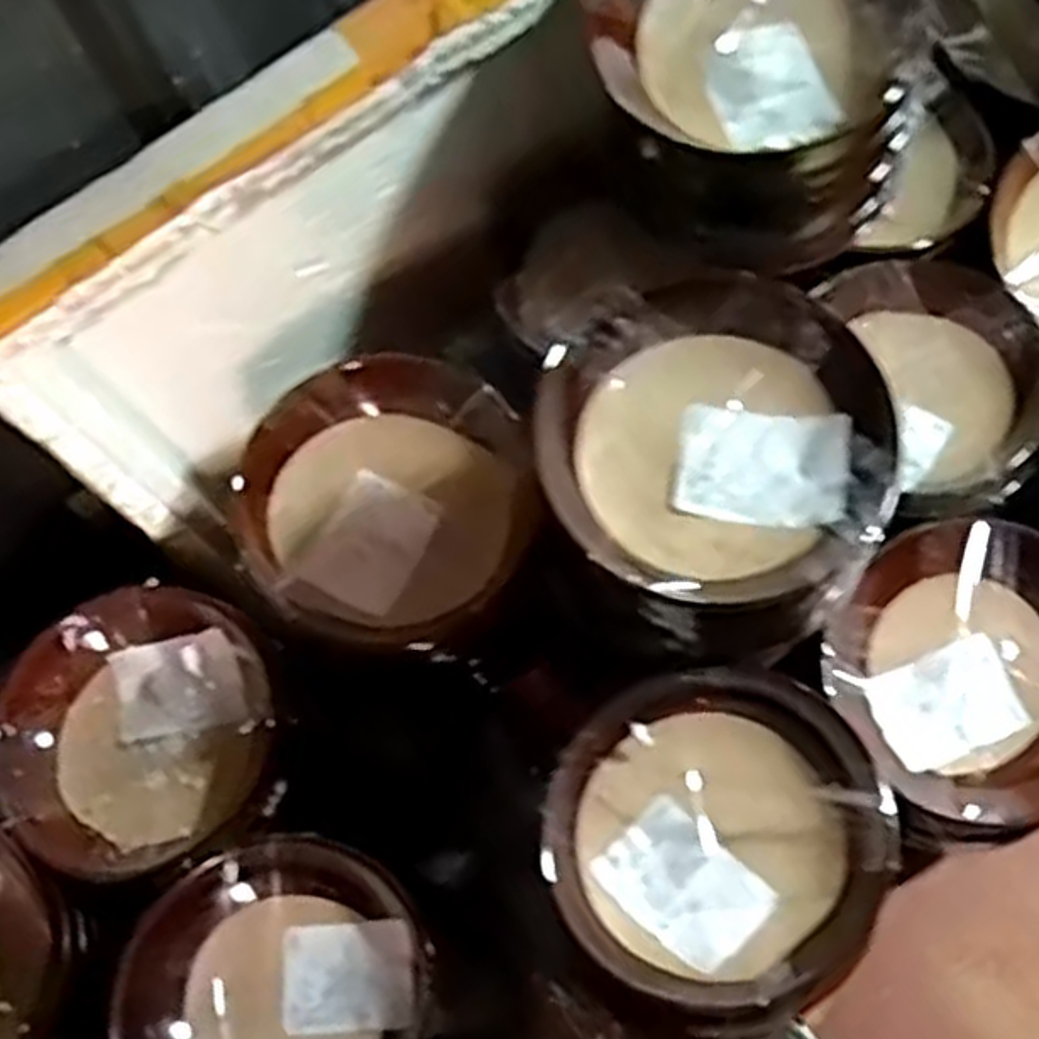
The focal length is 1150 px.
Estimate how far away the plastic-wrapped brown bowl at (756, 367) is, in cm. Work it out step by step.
Edges: (714, 269), (714, 662)
Actual size: about 15.9 cm
Apparent size = 662 - 269 = 393 px
Distance = focal length * actual size / apparent size = 1150 * 15.9 / 393 = 46.5 cm
